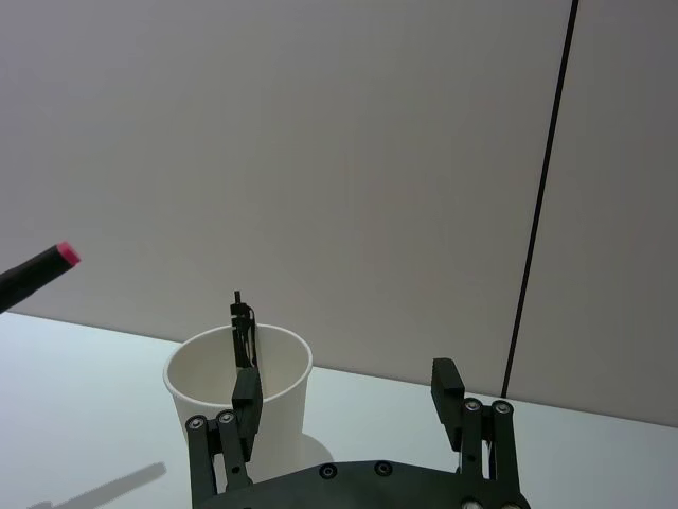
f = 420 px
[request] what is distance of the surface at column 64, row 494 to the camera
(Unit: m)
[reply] 0.310 m, roughly.
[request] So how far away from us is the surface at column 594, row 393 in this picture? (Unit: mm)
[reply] 360 mm, roughly.
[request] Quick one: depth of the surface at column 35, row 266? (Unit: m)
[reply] Close to 0.218 m.
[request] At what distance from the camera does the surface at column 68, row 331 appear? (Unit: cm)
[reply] It's about 50.2 cm away.
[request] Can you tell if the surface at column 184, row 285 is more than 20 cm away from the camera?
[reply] yes
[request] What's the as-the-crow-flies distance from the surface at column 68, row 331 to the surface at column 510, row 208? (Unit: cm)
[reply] About 51.0 cm apart.
